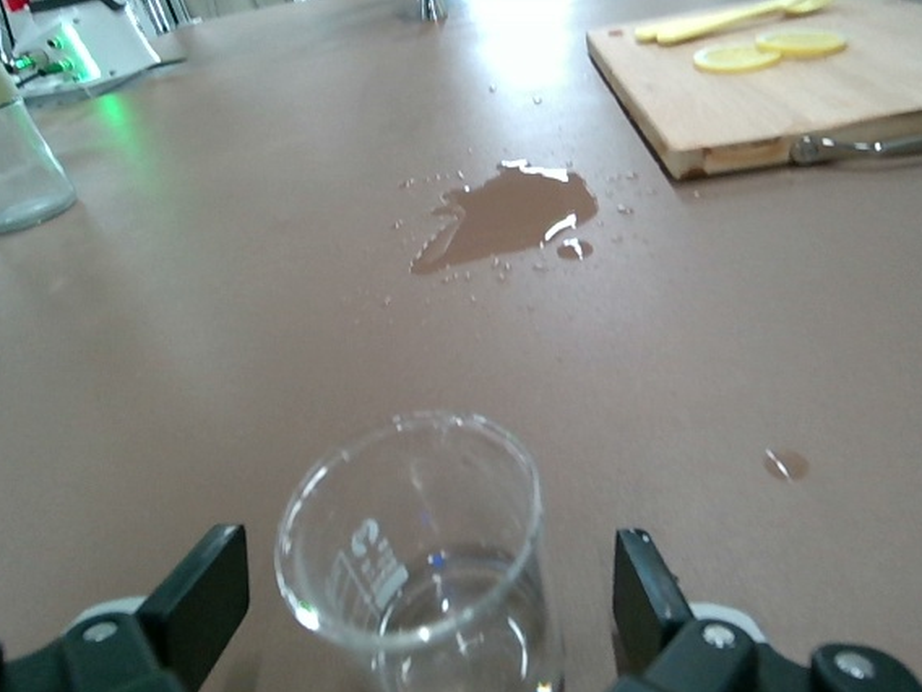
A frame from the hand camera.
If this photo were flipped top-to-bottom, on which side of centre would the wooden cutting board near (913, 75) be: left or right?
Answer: Right
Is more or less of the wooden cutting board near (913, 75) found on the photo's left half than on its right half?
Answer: Less
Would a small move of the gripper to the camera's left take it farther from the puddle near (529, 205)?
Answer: Yes
